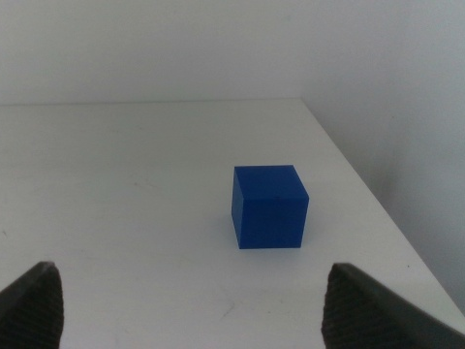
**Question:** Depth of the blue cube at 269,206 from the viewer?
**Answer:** around 34.1cm

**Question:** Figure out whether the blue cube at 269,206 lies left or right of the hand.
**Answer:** right

